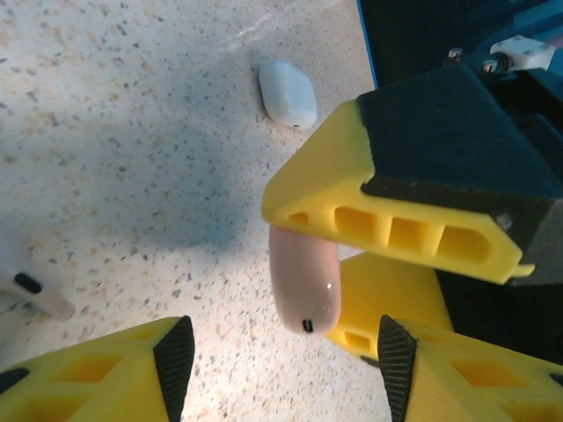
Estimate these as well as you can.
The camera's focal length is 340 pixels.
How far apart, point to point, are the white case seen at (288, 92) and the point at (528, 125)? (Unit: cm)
16.6
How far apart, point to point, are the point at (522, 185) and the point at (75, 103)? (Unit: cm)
13.5
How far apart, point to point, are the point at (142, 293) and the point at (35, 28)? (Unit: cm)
9.8
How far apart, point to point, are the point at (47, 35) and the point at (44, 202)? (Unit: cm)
5.9
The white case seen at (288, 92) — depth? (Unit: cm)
22.7
